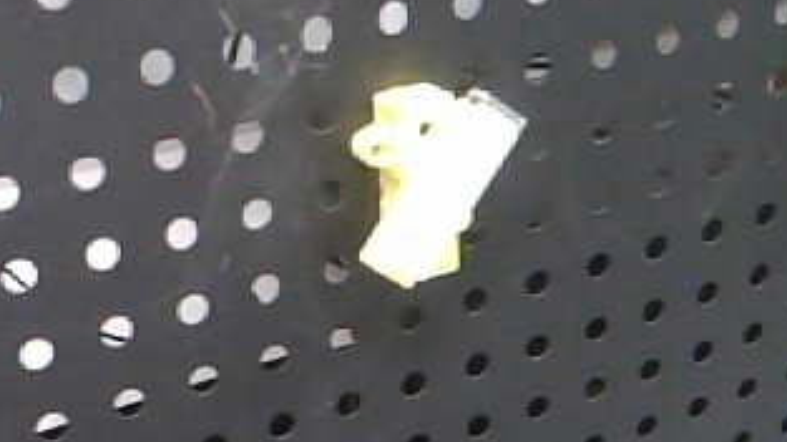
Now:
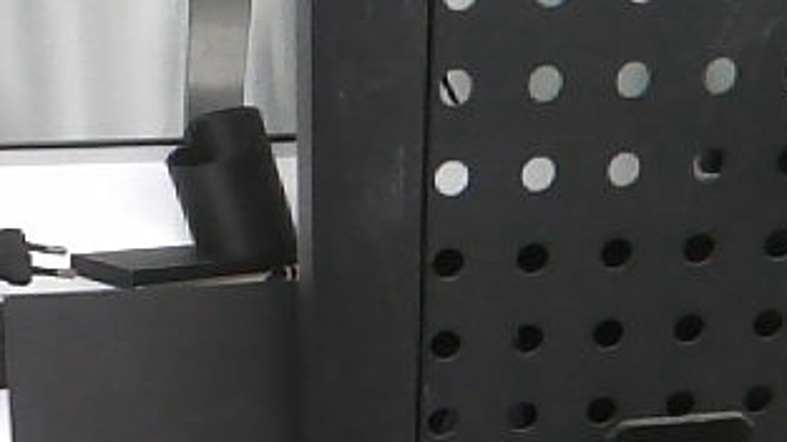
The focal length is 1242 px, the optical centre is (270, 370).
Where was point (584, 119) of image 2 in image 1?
[81, 373]
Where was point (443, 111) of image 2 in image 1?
out of view
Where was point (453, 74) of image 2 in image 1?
out of view
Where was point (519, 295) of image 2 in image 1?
out of view
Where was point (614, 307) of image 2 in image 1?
out of view
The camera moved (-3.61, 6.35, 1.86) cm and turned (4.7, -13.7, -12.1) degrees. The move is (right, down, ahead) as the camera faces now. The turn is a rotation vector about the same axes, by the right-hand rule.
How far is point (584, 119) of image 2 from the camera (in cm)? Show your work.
In image 1: (81, 373)
Lens distortion: small
Without the rotation = (81, 373) rotated by (-4.7, 13.7, 12.1) degrees = (370, 466)
Shift in y = 466 - 119 = 347 px
Pixels from centre = 466 - 370 = 96 px
Depth = (focal length · move down - pixels from centre · move ahead) / shift = (1242 · 6.35 - 96 · 1.86) / 347 = (7886.7 - 178.56) / 347 = 7708.14 / 347 = 22.2 cm
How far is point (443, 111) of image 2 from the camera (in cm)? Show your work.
In image 1: out of view, so can't triangulate
Depth by eye ≈ 21.8 cm
